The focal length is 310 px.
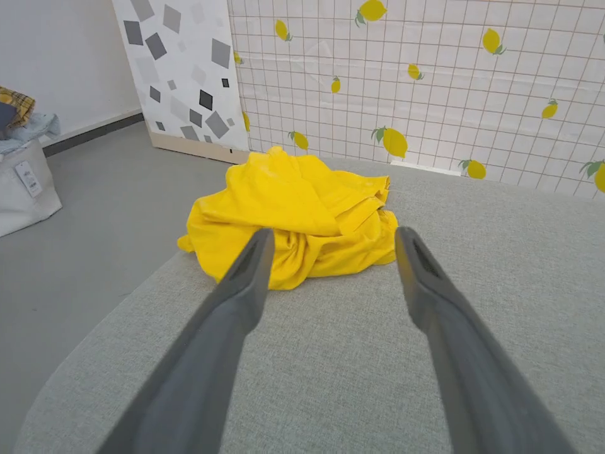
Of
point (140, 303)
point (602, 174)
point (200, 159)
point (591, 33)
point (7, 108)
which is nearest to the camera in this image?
point (140, 303)

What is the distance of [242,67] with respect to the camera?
3.435ft

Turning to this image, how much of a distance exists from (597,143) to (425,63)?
0.494 metres

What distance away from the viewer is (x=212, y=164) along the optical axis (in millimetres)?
1345

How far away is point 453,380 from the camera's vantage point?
6.1cm

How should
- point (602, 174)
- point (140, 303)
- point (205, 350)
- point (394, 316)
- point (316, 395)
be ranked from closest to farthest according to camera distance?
point (205, 350), point (316, 395), point (394, 316), point (140, 303), point (602, 174)

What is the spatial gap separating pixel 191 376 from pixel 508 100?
3.176 ft

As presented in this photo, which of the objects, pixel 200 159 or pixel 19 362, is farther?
pixel 200 159

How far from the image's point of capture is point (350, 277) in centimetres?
29.0

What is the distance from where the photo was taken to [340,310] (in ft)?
0.862

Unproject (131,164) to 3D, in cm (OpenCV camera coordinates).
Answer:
(-76.2, -28.0, 139.8)

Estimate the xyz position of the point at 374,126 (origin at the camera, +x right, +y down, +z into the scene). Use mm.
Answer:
(231, -324, 960)

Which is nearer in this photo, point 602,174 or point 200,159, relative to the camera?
point 602,174

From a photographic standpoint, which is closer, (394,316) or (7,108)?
(394,316)

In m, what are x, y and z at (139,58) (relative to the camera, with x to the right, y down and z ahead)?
(-0.648, -0.673, 1.218)

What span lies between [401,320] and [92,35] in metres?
1.922

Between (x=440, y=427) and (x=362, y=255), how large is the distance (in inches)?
5.50

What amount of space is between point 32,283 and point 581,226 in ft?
3.848

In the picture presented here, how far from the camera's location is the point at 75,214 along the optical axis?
1.101 metres

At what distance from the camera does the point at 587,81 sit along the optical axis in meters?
0.658

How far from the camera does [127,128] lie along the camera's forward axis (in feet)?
5.898

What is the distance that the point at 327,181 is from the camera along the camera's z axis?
324 millimetres

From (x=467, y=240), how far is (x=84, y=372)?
0.376 metres
